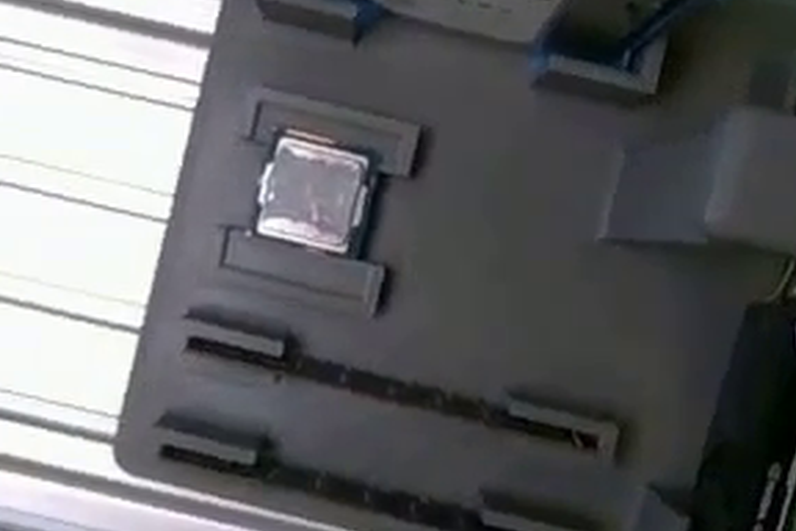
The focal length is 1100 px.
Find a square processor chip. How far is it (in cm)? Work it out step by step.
Pixel: (316, 181)
Edge pixels: (260, 180), (365, 207)
Size in pixels = √((365 - 260)² + (207 - 180)²) = 108 px
Real size ≈ 3.5 cm
Depth = focal length × real size / size in pixels = 1100 × 3.5 / 108 = 35.6 cm
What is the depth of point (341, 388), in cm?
36.4
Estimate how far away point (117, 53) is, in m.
0.372
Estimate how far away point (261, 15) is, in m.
0.363
